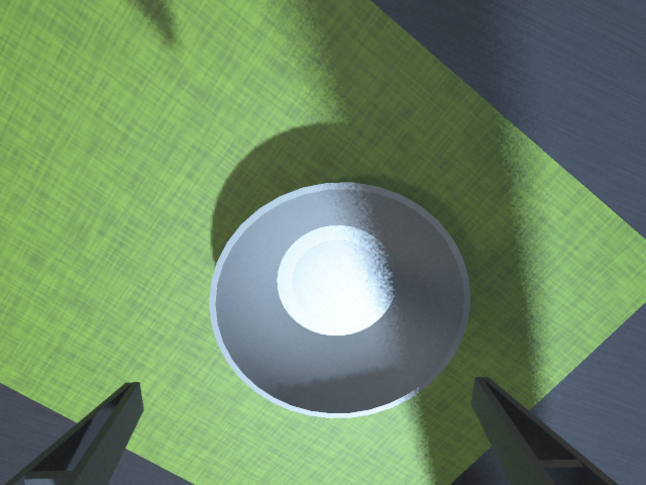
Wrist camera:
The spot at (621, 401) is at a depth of 11 inches.
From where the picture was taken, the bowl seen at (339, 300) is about 10 inches away.
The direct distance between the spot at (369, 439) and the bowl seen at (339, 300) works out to 4 inches.
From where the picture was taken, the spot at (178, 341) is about 10 inches away.
